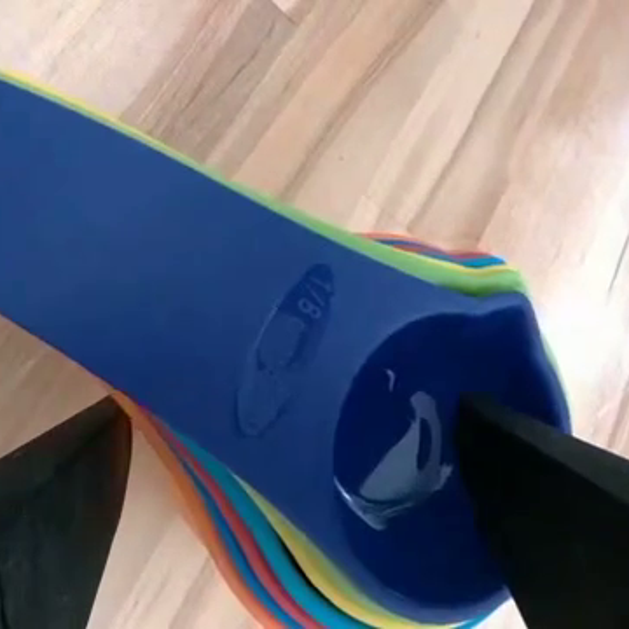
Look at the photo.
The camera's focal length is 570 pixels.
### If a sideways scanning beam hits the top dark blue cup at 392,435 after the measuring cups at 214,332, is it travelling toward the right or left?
right

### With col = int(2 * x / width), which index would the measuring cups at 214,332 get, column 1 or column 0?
column 0

